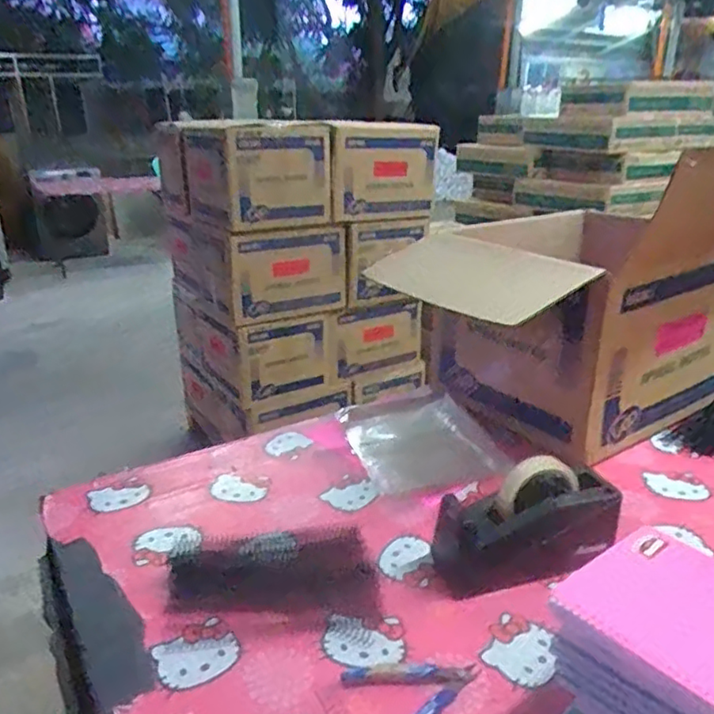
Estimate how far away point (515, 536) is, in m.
0.661
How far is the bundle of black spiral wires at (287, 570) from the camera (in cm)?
70.1
